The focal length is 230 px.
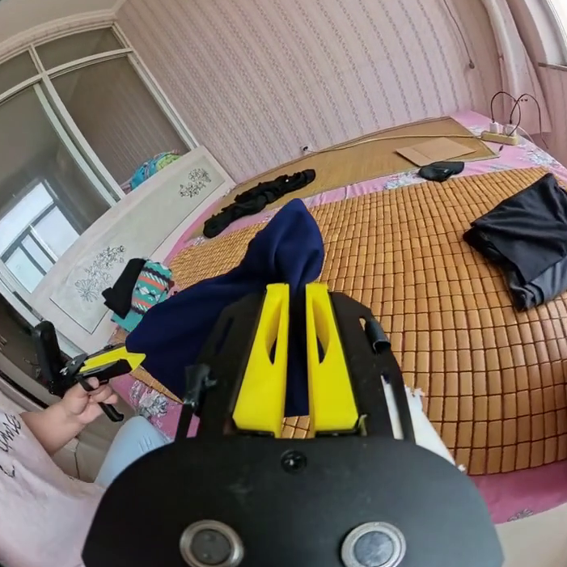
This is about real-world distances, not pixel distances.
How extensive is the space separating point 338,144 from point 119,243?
164.2 cm

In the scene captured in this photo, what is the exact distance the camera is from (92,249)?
1083 mm

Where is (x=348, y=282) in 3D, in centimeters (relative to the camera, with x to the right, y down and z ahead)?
(15.4, -0.2, 52.5)

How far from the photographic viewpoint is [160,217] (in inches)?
57.80

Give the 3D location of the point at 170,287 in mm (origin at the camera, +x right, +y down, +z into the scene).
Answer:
(-498, 17, 929)

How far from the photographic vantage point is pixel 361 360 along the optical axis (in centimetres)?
7.3

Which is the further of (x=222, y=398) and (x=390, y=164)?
(x=390, y=164)

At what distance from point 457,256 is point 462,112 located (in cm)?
149.7

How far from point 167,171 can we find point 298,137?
1.07 m

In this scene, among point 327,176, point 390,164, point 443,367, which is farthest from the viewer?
point 327,176

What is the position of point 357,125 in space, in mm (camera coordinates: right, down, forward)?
(530, -1154, 1365)

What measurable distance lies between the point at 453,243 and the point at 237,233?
0.93m

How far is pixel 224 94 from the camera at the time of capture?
1420 millimetres

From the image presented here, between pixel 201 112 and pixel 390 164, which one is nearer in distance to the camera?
pixel 390 164

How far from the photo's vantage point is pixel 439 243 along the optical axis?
455mm

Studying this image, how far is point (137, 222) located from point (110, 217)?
18.9cm

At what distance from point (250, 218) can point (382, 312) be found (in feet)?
3.04

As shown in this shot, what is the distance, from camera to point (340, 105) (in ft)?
4.25

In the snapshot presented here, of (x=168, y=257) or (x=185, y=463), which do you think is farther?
(x=168, y=257)

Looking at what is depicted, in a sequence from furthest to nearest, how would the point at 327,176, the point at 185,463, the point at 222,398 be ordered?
the point at 327,176 > the point at 222,398 > the point at 185,463

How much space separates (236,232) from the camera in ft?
3.67

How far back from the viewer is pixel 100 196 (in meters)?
1.20

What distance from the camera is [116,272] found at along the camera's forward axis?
1.19m
